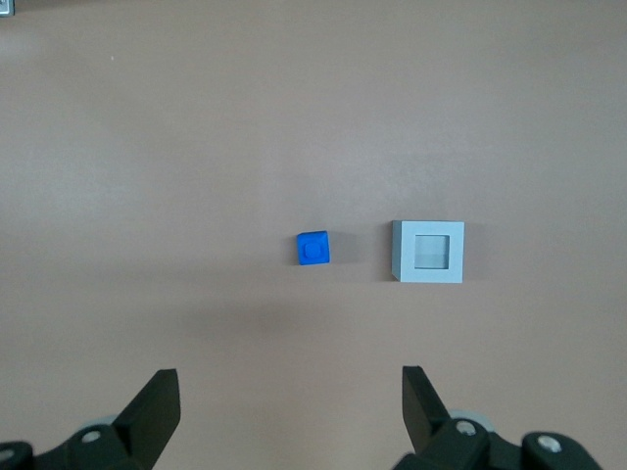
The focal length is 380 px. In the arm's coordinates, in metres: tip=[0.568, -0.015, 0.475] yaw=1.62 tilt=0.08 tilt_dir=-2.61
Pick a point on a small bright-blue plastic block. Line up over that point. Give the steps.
Small bright-blue plastic block: pixel (312, 244)
Spot straight below the gripper: (323, 255)
Gap right in the image ~ -0.016 m
Gap up in the image ~ 0.017 m
Image right, in the arm's axes = (cos(yaw), sin(yaw)) = (cos(1.62), sin(1.62)) = (-0.049, 0.999)
Image up, in the arm's axes = (-sin(yaw), cos(yaw)) = (-0.999, -0.049)
Move = gap right * image right + gap up * image up = -0.016 * (-0.049, 0.999) + 0.017 * (-0.999, -0.049) = (-0.016, -0.017) m
New position = tip + move = (0.568, -0.015) + (-0.016, -0.017) = (0.552, -0.032) m
Length of the move = sqrt((-0.016)**2 + (-0.017)**2) = 0.023 m
Lined up to begin with (within 0.02 m)? 0.023 >= 0.02, so no
